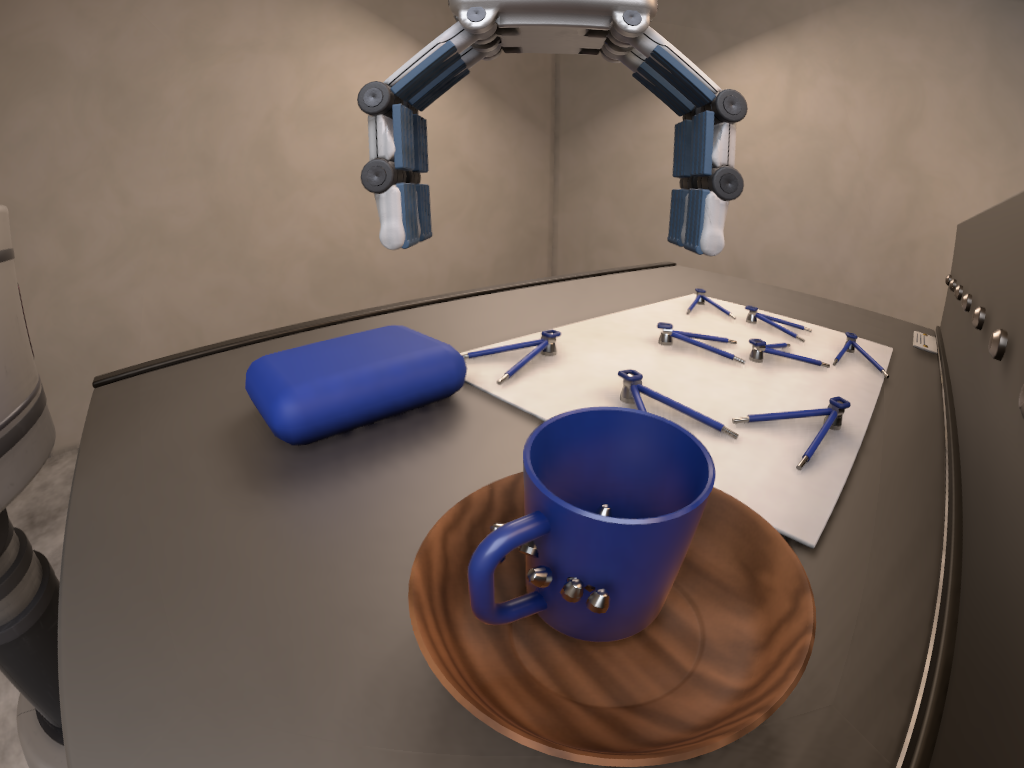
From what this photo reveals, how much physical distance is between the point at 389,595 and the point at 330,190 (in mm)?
2478

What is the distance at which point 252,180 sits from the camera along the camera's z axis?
195.4cm

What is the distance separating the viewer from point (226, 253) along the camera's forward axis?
1.99m

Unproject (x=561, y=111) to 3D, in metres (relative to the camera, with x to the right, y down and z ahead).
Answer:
(0.360, -1.982, 3.046)

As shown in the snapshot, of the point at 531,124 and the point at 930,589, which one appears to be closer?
the point at 930,589

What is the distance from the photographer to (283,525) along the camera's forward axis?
0.30 meters

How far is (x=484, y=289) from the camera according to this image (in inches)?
39.84

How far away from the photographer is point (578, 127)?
9.800ft

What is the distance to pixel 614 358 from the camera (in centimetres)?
61.7

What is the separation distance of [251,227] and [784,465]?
242.6 centimetres

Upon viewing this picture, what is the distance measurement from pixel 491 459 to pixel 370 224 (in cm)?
242.2

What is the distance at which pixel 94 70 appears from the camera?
3.914 feet

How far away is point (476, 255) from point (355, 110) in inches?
48.83

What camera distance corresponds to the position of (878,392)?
51.9cm

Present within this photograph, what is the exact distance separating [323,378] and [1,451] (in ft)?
1.08

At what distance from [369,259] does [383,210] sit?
8.415ft

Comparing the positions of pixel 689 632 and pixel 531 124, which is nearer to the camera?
pixel 689 632

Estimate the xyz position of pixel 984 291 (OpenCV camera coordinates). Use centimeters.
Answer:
(61.4, -12.0, 38.8)

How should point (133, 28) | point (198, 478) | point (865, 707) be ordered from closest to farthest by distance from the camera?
point (865, 707) → point (198, 478) → point (133, 28)

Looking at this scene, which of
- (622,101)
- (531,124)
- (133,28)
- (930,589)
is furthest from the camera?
(531,124)

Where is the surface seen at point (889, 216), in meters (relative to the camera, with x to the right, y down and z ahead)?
(1.863, -0.827, 1.716)

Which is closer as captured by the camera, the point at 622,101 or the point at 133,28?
the point at 133,28

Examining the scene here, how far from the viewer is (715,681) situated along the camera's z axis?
18.1cm
